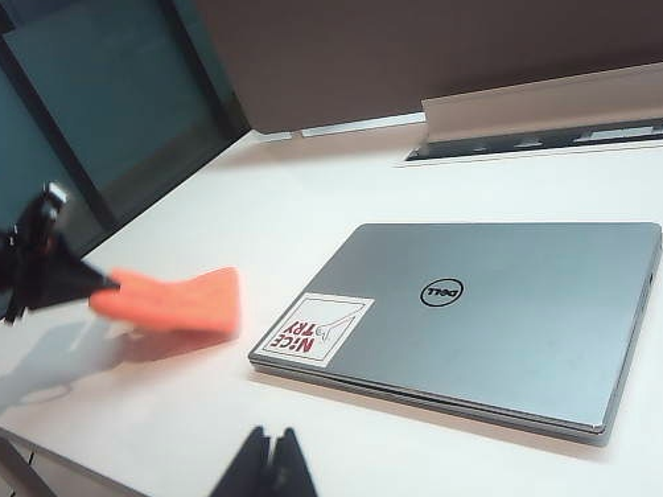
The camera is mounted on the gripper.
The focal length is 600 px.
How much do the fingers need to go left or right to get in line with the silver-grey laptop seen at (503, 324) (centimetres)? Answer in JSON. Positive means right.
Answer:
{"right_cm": 14.1}
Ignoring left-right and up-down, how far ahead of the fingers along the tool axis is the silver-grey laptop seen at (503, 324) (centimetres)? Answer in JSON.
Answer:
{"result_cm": 30.9}
